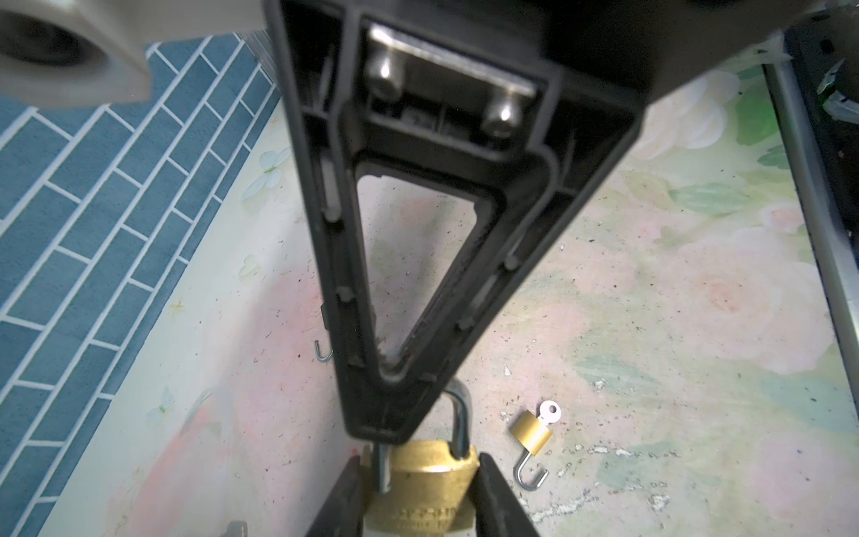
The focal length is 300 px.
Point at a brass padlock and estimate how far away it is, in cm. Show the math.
Pixel: (425, 504)
Opposite edges: (361, 461), (477, 455)
Span in pixels = √((477 − 361)² + (461 − 455)²) = 116 px
Real span ≈ 3.4 cm
Depth = focal length × real span / span in pixels = 300 × 3.4 / 116 = 8.8 cm
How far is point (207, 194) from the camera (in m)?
0.549
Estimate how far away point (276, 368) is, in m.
0.333
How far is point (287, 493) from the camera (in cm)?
26.7
